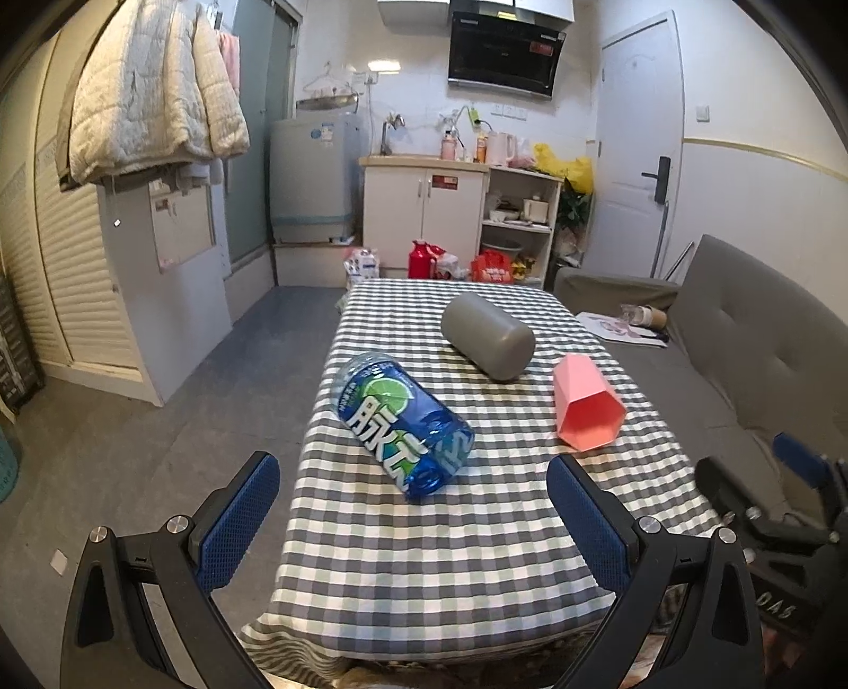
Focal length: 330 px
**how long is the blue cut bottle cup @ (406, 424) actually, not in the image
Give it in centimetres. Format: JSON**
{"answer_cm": 12.2}

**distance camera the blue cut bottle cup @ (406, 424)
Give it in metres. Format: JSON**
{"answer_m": 0.211}

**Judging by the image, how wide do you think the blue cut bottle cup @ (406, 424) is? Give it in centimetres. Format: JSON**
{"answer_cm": 6.0}

